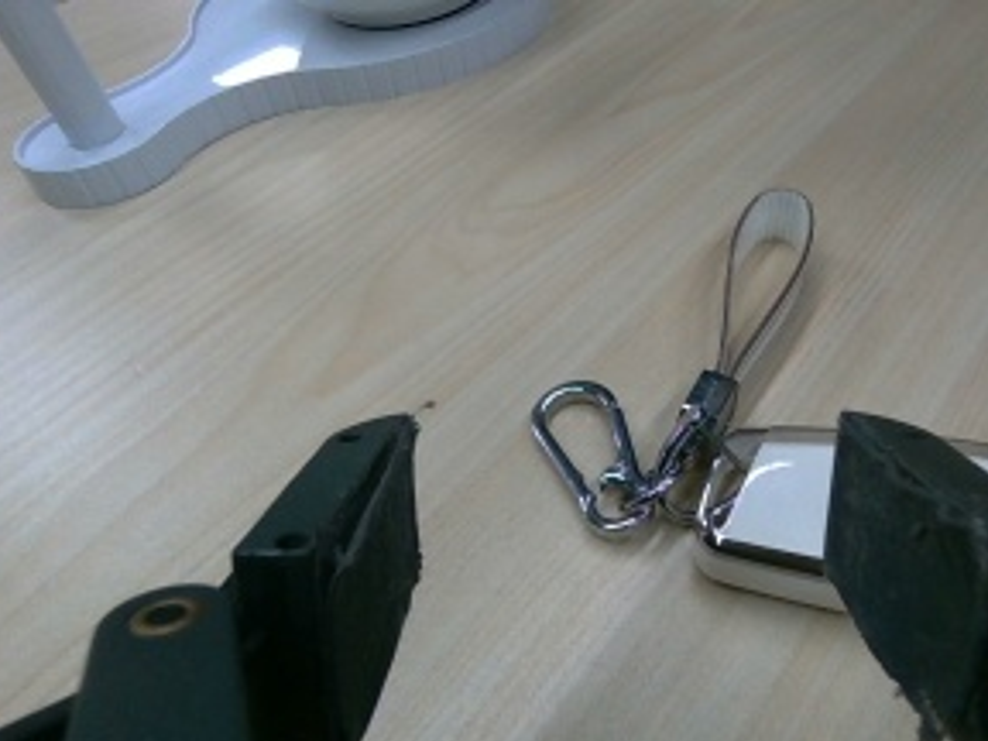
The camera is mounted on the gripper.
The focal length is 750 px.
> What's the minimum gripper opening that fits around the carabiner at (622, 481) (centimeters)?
Approx. 1.8 centimeters.
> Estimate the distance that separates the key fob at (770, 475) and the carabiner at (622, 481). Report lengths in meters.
Approx. 0.032 meters.
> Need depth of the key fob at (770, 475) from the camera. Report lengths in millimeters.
Approx. 158 millimeters.
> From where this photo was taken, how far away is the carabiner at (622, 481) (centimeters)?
Approx. 16.9 centimeters.
